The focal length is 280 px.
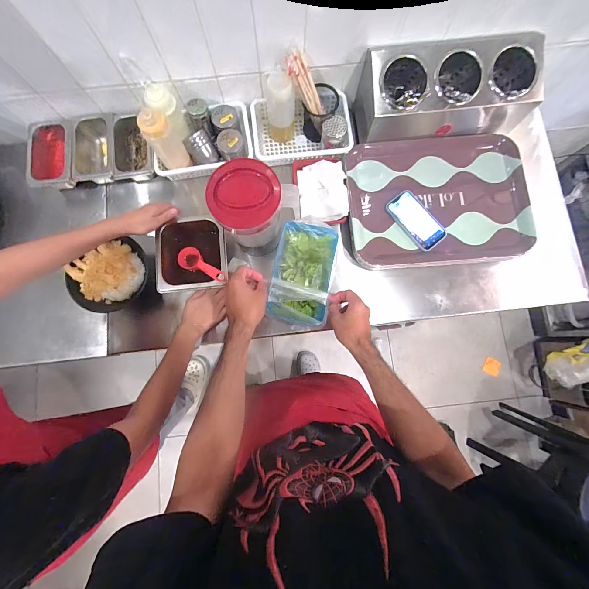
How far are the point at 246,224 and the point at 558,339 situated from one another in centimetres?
171.8

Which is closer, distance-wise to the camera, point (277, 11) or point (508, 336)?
point (277, 11)

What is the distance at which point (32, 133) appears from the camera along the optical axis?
704 millimetres

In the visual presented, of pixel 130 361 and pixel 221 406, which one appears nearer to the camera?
pixel 221 406

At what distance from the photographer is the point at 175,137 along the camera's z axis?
693 millimetres

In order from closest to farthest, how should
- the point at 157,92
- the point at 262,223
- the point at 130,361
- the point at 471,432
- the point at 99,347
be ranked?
1. the point at 262,223
2. the point at 157,92
3. the point at 99,347
4. the point at 471,432
5. the point at 130,361

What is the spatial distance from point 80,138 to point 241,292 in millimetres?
657

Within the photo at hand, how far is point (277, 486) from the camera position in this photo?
0.315 m

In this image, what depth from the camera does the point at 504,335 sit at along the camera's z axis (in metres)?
1.556

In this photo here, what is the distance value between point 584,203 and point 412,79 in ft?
4.022

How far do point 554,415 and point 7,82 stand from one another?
7.665ft

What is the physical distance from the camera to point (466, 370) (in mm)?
1535

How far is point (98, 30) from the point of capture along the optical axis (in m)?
0.547

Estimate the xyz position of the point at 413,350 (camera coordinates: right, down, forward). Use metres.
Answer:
(0.640, 0.302, 1.516)

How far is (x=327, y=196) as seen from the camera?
0.731 metres

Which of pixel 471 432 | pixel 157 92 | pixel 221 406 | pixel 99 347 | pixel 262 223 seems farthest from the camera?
pixel 471 432

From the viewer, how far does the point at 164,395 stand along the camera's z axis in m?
0.529

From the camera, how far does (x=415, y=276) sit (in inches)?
28.97

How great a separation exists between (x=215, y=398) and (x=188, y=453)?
80 mm

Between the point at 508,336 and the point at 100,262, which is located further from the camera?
the point at 508,336

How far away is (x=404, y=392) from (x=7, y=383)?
1.958 m

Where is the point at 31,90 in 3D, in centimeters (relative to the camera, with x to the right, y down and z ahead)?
(-60.8, -47.2, 65.1)

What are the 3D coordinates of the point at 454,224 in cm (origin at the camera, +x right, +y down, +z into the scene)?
(39.5, -17.2, 69.5)
